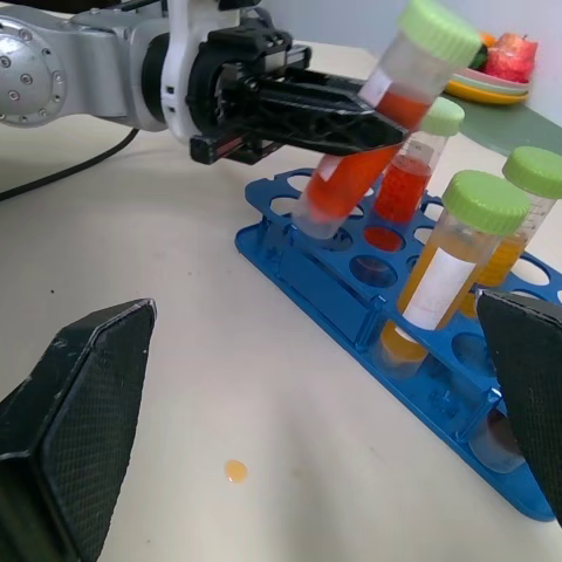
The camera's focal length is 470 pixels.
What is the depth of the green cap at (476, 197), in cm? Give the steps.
Actual span ~ 3.2 cm
Edges: (450, 184), (522, 220)
Apparent span = sqrt((522 - 450)**2 + (220 - 184)**2) = 80 px
Distance from the camera = focal length * actual span / apparent span = 470 * 3.2 / 80 = 18.8 cm
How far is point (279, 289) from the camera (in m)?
0.298
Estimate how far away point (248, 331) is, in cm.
26.5
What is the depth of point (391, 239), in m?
0.285
